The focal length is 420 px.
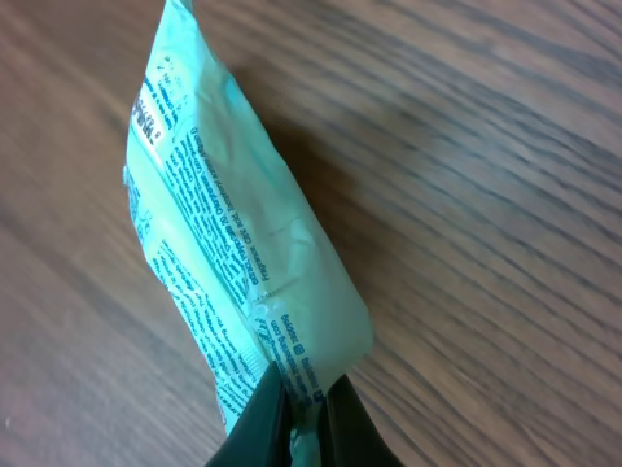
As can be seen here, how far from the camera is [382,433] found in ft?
0.566

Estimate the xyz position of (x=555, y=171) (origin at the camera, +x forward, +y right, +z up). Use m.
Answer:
(0.151, 0.087, 0.022)

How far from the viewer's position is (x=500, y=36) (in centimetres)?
14.9

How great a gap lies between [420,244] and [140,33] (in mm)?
142

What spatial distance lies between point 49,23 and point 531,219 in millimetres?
212

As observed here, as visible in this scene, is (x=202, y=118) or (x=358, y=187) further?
(x=358, y=187)

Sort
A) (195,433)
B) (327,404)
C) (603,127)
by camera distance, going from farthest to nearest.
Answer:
1. (195,433)
2. (603,127)
3. (327,404)

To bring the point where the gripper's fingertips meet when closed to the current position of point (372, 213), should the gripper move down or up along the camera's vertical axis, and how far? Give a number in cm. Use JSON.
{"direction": "up", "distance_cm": 4.2}

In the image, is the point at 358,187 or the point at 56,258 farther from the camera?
the point at 56,258

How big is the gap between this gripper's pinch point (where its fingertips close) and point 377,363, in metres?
0.082

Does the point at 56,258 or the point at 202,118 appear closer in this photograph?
the point at 202,118

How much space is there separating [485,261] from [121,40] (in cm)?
17.1

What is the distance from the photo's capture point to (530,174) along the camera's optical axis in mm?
152

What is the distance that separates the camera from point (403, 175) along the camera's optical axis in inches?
6.29

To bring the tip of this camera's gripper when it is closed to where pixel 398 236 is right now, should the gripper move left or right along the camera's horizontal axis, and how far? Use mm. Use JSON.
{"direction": "right", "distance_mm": 35}

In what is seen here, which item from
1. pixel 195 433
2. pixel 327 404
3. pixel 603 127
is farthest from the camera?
pixel 195 433

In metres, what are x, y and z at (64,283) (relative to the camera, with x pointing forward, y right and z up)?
(0.190, -0.113, -0.023)

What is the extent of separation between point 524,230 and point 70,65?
0.196 m

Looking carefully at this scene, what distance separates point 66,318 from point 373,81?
0.561 ft

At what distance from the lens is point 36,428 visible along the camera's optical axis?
0.662 feet

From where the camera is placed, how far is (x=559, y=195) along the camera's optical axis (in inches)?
5.96

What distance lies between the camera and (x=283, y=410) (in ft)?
0.248

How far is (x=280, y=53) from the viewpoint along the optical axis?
0.532 feet

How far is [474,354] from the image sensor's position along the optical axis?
163mm

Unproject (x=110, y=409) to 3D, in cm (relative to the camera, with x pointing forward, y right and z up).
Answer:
(19.3, -9.3, -8.2)

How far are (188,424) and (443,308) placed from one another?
0.404 ft

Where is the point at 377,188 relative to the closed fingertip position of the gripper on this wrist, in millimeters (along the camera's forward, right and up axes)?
(67, 27, 52)
